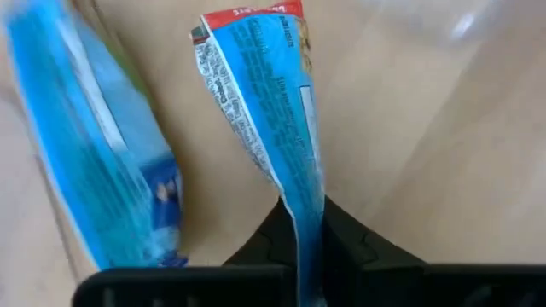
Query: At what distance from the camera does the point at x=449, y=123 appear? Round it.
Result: About 13 cm.
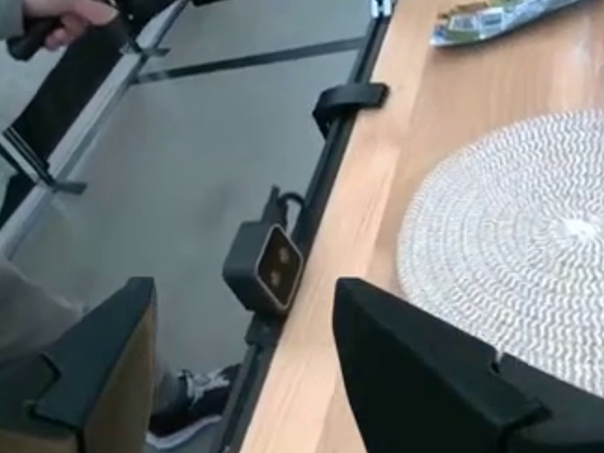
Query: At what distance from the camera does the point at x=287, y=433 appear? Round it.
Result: About 34 cm.
